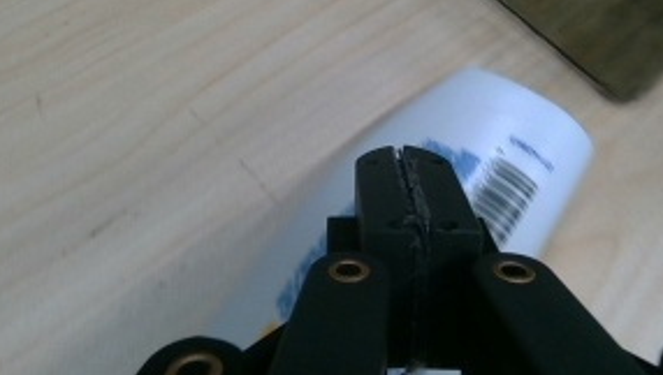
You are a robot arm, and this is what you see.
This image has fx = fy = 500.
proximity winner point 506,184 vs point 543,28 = point 506,184
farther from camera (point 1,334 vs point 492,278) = point 1,334
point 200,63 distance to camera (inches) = 7.1
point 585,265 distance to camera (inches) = 6.3
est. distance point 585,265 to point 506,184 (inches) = 1.6
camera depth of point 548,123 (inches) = 6.3
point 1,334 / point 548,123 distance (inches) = 6.8
